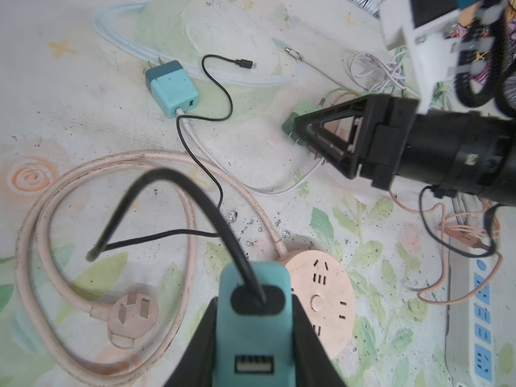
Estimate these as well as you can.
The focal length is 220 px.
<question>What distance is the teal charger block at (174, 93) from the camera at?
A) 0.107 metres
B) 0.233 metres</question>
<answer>B) 0.233 metres</answer>
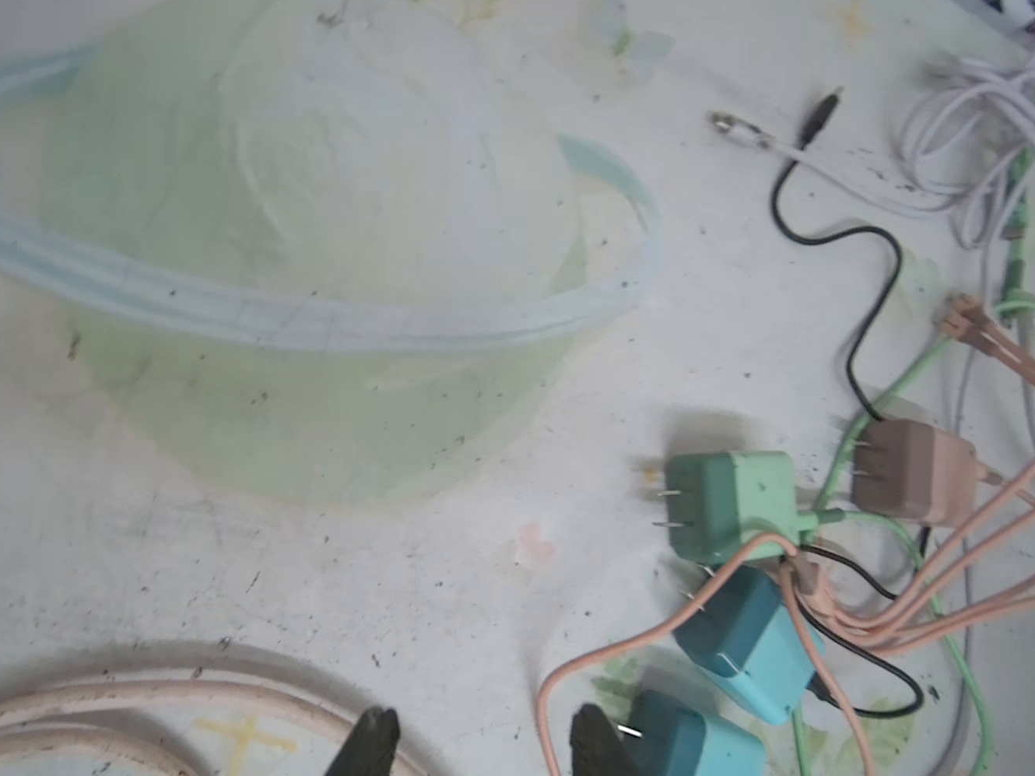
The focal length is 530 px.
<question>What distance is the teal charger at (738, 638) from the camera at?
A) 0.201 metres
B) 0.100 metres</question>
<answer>A) 0.201 metres</answer>
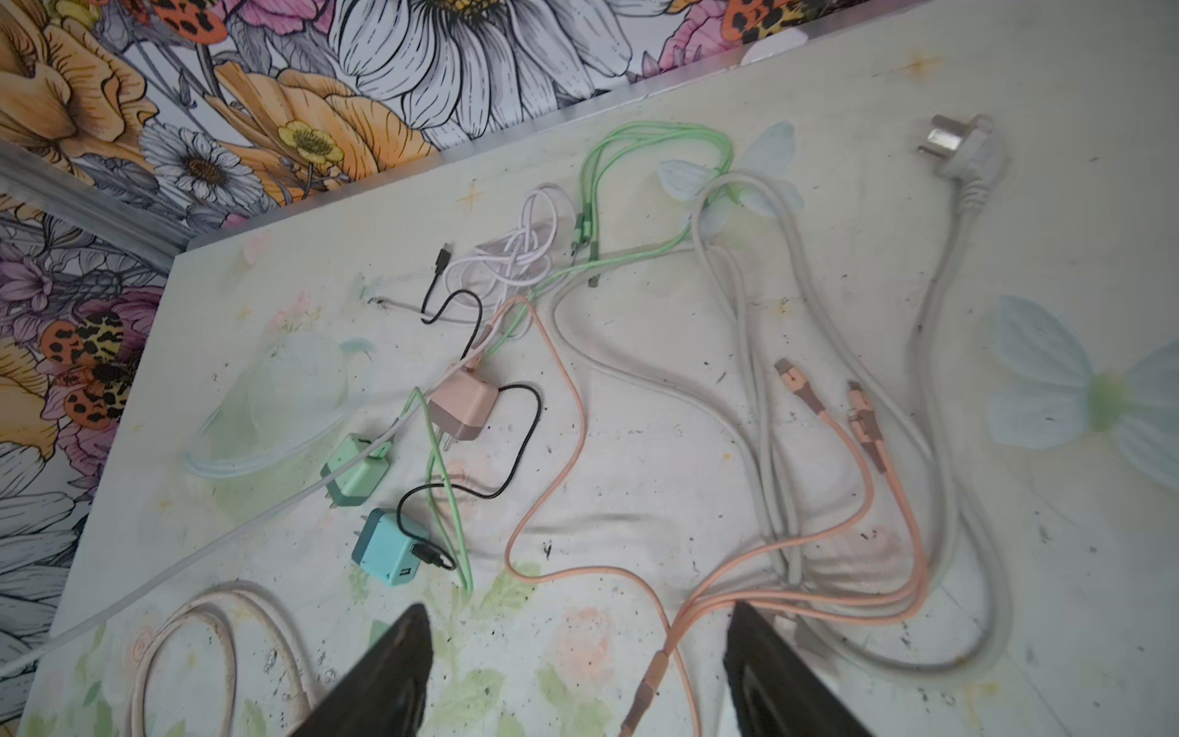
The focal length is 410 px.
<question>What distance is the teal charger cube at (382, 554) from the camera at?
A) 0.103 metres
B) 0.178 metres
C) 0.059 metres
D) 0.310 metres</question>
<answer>D) 0.310 metres</answer>
